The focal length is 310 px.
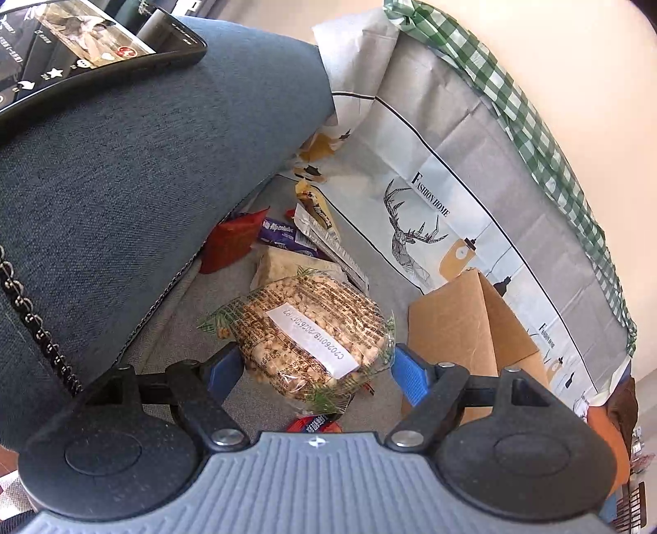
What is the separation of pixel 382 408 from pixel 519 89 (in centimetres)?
73.2

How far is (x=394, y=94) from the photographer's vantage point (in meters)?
0.506

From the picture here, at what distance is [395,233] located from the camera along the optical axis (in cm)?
61.6

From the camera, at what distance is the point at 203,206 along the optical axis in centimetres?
15.0

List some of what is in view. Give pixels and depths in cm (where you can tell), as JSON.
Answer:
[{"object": "blue cushion", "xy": [144, 173], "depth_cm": 10.3}, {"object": "grey sofa seat", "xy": [370, 267], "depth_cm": 47.1}, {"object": "printed sheet", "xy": [452, 185], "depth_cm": 60.8}, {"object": "phone", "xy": [82, 54]}]

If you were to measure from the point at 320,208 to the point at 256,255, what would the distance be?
0.372 ft

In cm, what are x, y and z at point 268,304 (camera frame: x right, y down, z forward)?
(-2.4, 1.4, 14.8)

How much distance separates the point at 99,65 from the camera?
0.225ft

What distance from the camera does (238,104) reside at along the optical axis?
17.1 centimetres

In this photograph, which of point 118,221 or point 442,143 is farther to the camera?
point 442,143

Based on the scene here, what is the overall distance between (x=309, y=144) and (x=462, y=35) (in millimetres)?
413

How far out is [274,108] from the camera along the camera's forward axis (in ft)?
0.741

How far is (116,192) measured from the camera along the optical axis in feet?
0.296

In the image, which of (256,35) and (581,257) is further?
(581,257)

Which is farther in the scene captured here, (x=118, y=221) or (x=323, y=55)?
(x=323, y=55)

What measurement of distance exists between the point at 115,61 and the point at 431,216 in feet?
2.176

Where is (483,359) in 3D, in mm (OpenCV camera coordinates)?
(184, 94, 295)

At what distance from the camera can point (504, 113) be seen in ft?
1.620
